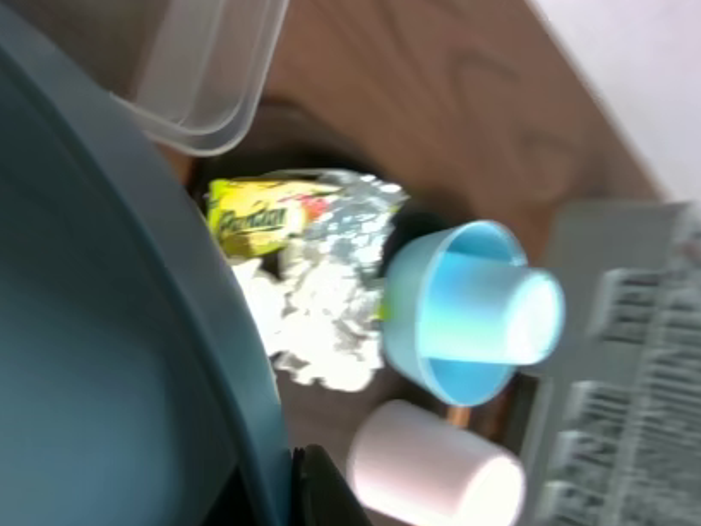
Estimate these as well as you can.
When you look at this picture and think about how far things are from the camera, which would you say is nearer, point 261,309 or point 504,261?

point 261,309

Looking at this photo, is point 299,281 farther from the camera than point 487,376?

no

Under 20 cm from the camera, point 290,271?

no

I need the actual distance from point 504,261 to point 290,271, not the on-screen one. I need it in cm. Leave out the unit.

16.4

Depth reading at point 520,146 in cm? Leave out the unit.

48.2

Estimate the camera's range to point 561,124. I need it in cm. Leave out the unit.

52.6

